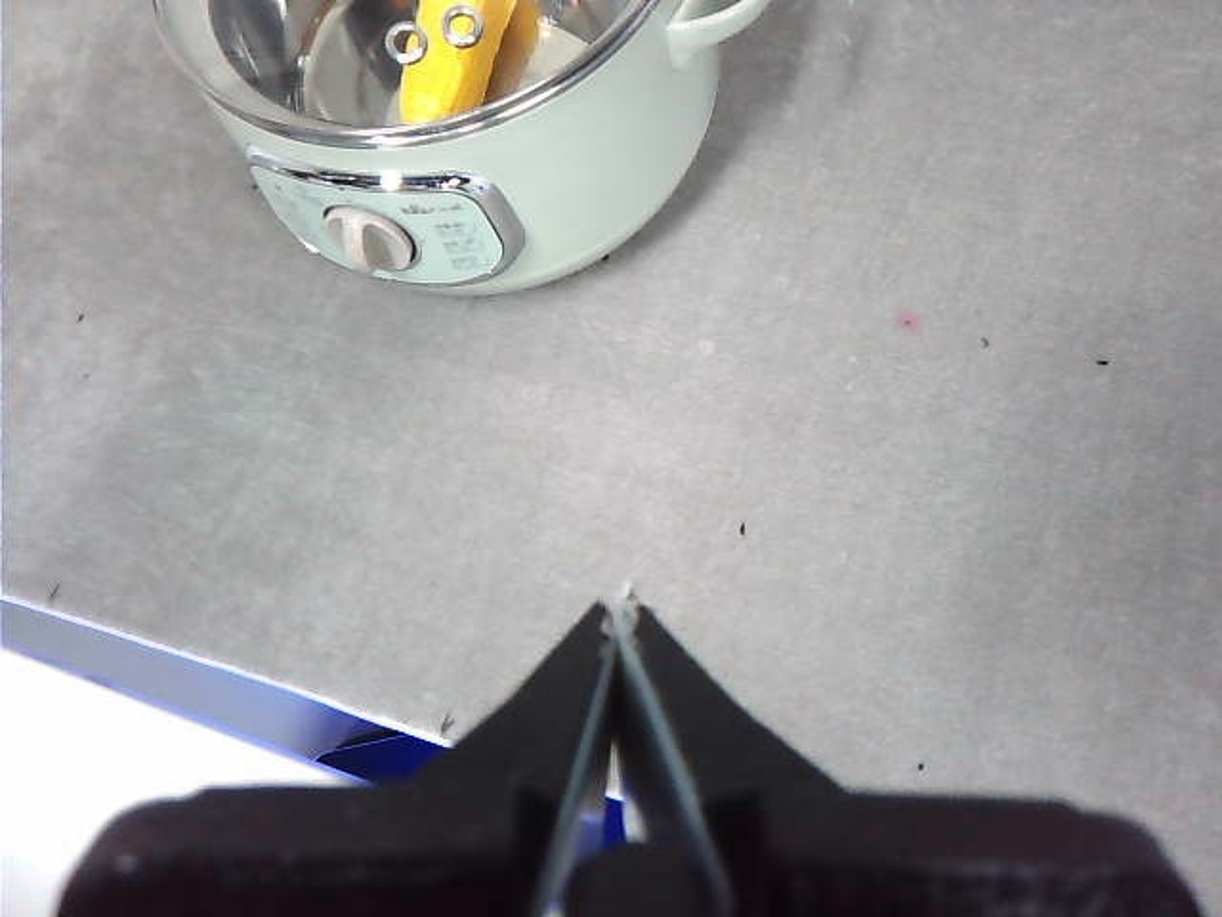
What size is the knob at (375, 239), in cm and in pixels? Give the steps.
Real span: about 3.6 cm
Edges: (333, 239), (413, 239)
Span in the image = 413 - 333 = 80 px
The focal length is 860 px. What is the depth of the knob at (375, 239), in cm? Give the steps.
Depth = focal length * real span / span in the image = 860 * 3.6 / 80 = 38.7 cm
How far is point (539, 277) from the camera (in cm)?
42.7
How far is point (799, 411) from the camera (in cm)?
41.9
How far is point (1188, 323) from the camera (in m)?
0.407
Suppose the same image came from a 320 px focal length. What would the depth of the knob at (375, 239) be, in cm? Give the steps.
Depth = focal length * real span / span in the image = 320 * 3.6 / 80 = 14.4 cm
